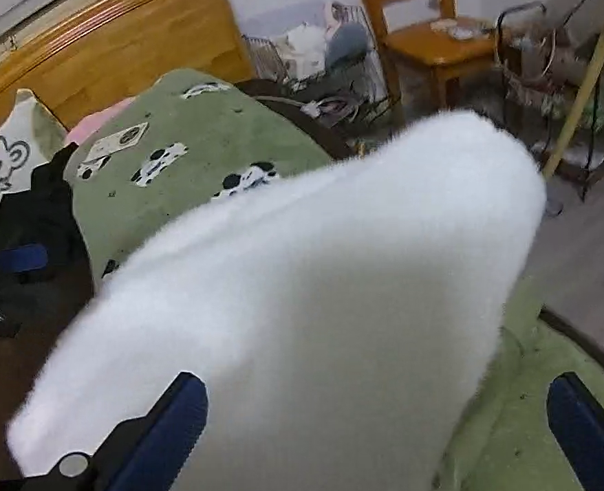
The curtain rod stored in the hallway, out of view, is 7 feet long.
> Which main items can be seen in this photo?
A fluffy white item, green bedding, a wooden headboard, a wooden chair and some wire racks are in view.
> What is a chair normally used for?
A chair is normally used for sitting on.
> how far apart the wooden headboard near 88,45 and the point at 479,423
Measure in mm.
The distance is about 1248 millimeters.
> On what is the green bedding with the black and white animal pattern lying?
On the bed
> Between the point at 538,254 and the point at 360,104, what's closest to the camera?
I'd say the point at 538,254.
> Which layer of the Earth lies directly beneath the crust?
The mantle
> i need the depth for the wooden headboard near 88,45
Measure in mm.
I'd say 993 millimeters.
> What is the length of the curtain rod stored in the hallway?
7 feet
